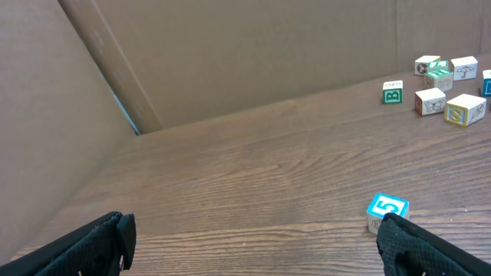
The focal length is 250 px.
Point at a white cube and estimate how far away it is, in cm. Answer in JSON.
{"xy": [464, 64], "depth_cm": 42.1}
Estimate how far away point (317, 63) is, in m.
0.572
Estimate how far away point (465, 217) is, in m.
0.238
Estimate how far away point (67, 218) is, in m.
0.478
